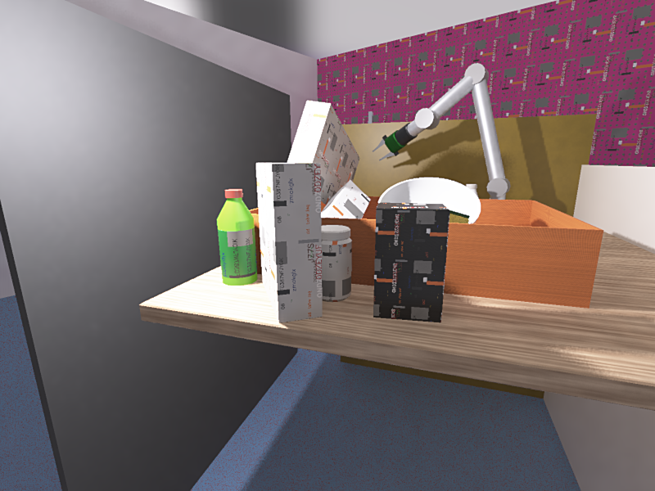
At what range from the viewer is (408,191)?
73.9 centimetres

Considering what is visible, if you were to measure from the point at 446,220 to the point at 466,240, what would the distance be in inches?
5.18

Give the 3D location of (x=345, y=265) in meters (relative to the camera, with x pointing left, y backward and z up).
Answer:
(-0.029, -0.533, -0.031)

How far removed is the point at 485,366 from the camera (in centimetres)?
38.9

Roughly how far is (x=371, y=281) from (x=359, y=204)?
235mm

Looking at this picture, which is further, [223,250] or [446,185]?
[446,185]

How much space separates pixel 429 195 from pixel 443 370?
1.397 feet

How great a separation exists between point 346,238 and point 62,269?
0.581m

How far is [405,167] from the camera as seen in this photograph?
1.482 metres

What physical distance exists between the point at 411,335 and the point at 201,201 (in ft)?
2.737

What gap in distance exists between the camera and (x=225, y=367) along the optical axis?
4.093 ft

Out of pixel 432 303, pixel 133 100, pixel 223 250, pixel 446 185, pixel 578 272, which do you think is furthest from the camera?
pixel 133 100

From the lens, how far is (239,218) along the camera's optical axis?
59.5cm

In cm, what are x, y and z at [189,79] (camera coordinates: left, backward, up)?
(39.3, -97.6, 47.2)

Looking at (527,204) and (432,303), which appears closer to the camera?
(432,303)

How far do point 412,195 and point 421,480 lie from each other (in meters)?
0.978

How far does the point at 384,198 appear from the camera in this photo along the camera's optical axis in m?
0.707

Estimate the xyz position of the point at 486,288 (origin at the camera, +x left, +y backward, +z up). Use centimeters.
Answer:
(-25.8, -55.5, -7.0)

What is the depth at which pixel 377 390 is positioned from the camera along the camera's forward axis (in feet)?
5.188

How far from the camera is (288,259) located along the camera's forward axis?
0.458 metres

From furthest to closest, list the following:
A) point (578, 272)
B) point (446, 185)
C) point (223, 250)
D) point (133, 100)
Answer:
point (133, 100) > point (446, 185) > point (223, 250) > point (578, 272)

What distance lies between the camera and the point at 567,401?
49.27 inches

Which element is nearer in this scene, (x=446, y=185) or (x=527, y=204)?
(x=446, y=185)
